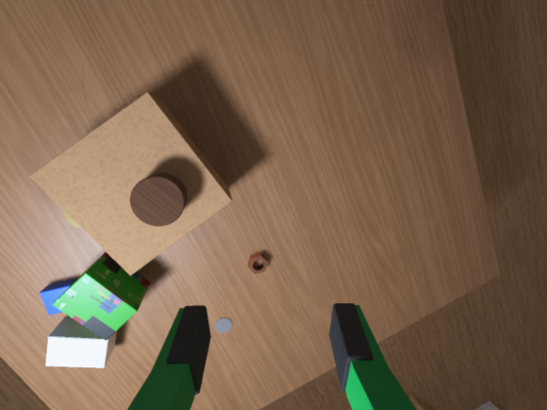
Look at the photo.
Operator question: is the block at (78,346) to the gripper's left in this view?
Yes
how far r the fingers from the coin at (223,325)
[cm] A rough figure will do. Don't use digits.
Thirty-six centimetres
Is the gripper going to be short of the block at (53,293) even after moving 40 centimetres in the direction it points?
No
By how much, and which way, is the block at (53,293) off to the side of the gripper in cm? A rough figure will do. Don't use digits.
Left twenty-seven centimetres
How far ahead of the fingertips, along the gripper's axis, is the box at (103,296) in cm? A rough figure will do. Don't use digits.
Sixteen centimetres
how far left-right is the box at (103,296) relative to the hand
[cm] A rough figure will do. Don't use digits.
Left nineteen centimetres
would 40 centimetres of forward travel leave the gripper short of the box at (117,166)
No
